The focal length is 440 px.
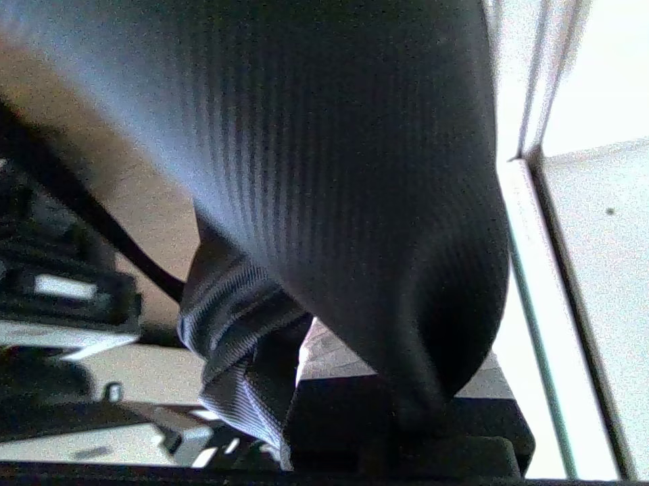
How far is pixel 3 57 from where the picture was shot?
415mm

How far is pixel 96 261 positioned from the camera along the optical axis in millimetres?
612

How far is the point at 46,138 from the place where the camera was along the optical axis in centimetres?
53.2

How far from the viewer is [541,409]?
1.863 ft

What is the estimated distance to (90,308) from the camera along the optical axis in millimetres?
557

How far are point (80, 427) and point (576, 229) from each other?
61.8 cm

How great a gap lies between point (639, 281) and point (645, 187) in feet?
0.422

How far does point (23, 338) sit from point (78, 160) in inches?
8.99

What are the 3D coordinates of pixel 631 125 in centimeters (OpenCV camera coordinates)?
(42.5, -16.3, 58.6)

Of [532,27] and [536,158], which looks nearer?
[532,27]

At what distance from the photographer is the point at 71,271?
0.552m

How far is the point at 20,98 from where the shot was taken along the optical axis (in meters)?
0.466

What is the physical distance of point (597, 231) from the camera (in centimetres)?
55.7

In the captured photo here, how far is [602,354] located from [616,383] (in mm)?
35

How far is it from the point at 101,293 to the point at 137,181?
172mm

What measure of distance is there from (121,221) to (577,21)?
2.232 feet

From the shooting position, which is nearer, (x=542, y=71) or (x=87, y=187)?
(x=542, y=71)

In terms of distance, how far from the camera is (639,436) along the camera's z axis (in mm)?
474

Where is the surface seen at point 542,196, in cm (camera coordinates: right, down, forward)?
(30.3, -6.5, 59.3)

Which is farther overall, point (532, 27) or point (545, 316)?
point (545, 316)

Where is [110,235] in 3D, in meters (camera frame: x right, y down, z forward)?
(-0.315, -0.010, 0.665)
